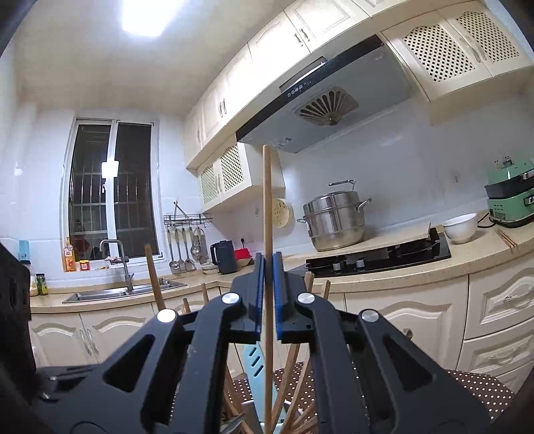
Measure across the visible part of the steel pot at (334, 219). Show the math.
True size ≈ 28.7 cm
Edge pixels: (311, 240), (359, 200)
Apparent size = √((359 - 311)² + (240 - 200)²) = 62 px
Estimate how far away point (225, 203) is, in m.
1.681
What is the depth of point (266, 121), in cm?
95.3
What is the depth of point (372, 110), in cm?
97.3
